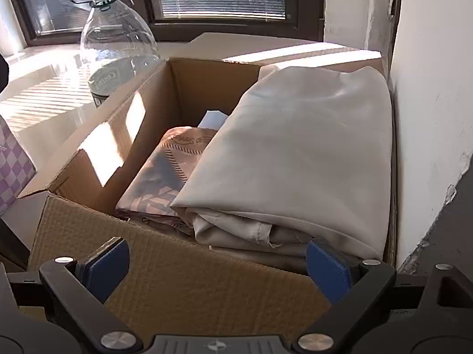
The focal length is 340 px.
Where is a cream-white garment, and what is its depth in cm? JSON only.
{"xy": [296, 166], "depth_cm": 30.0}
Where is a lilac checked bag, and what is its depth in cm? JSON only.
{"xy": [0, 168], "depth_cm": 67.4}
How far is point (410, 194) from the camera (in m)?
0.25
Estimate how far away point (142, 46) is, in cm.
74.0
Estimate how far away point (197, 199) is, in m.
0.29
